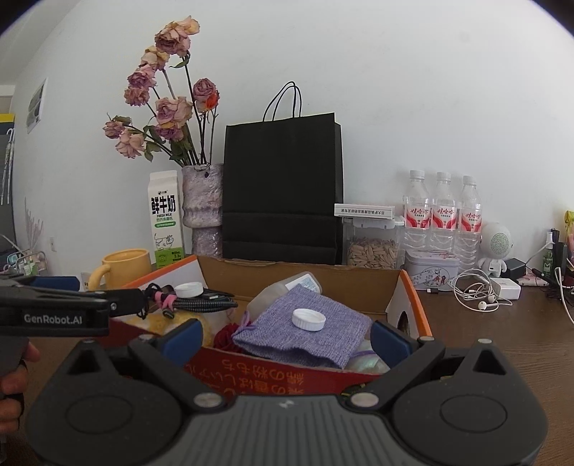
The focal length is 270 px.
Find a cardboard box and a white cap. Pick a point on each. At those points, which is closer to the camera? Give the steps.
Cardboard box: pixel (383, 295), depth ≈ 35.7 cm
White cap: pixel (307, 319), depth ≈ 22.5 cm
Comparison: 22.5 < 35.7
Closer: white cap
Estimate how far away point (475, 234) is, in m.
0.47
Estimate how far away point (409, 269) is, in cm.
46.0
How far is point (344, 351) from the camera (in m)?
0.19
